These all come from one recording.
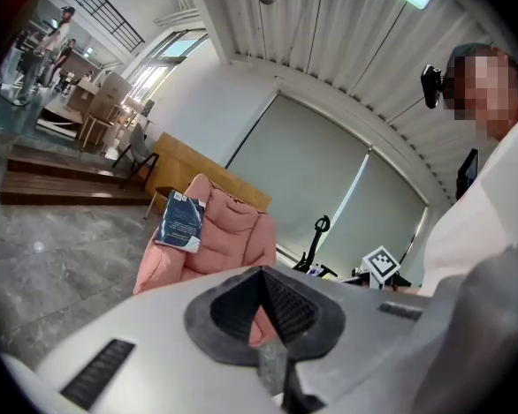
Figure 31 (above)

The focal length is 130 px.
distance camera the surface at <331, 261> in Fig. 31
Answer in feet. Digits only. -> 5.8
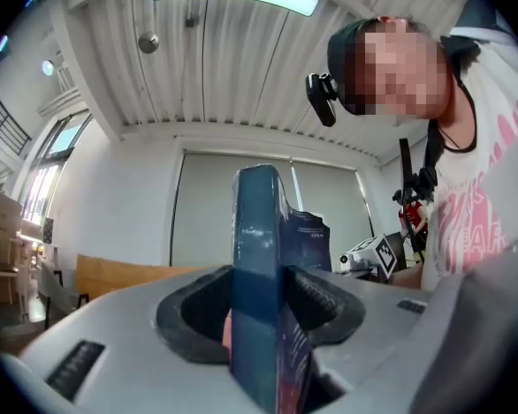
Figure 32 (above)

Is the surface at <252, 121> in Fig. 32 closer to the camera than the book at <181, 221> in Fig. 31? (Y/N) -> N
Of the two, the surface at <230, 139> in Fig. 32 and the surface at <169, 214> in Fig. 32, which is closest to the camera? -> surface at <169, 214> in Fig. 32
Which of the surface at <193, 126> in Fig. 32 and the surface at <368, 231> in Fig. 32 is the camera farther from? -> surface at <368, 231> in Fig. 32
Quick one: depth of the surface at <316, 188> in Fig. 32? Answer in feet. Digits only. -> 7.0
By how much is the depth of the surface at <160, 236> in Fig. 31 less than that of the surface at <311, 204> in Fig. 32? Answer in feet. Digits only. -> 5.1
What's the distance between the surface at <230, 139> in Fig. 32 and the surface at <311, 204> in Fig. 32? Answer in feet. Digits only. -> 5.1
